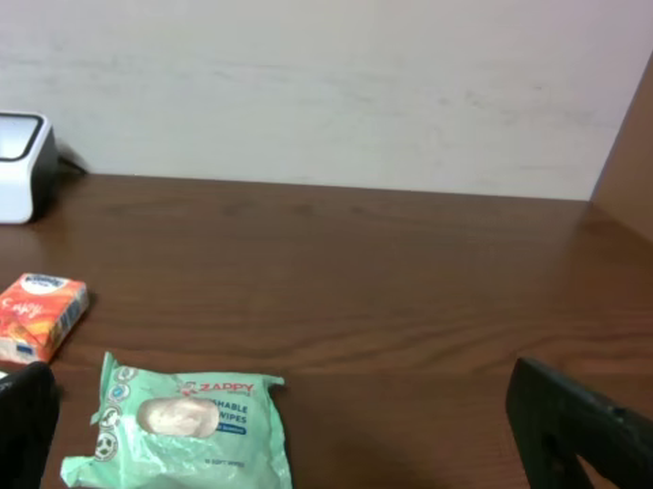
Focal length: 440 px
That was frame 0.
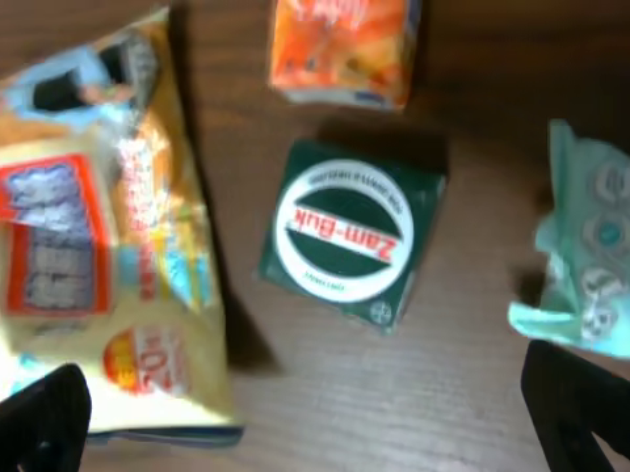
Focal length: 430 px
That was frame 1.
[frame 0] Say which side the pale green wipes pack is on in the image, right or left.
left
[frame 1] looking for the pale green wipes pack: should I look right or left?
right
